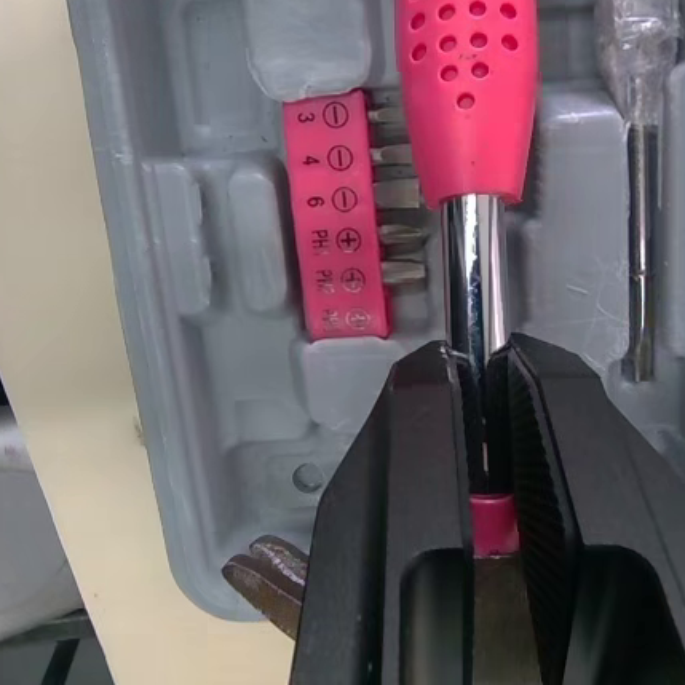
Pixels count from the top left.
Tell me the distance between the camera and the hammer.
9.4 cm
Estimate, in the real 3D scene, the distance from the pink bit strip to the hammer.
4.1 cm
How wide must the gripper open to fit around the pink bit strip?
1.6 cm
